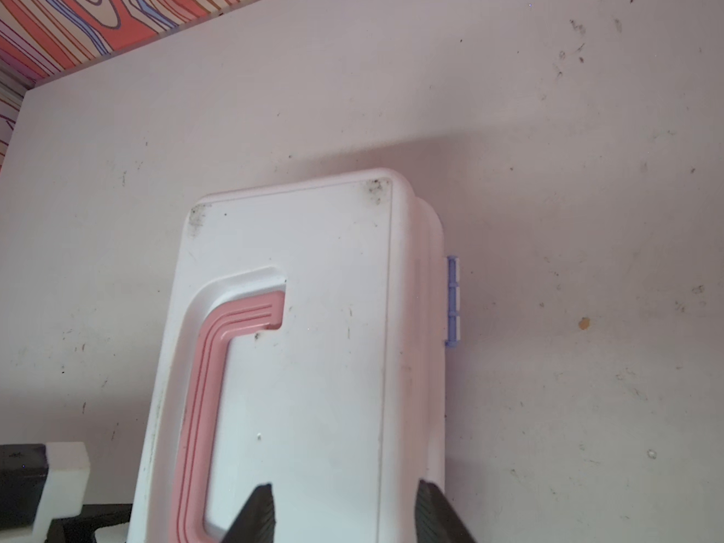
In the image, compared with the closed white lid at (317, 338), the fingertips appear lower.
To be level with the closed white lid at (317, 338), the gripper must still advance 0.08 m.
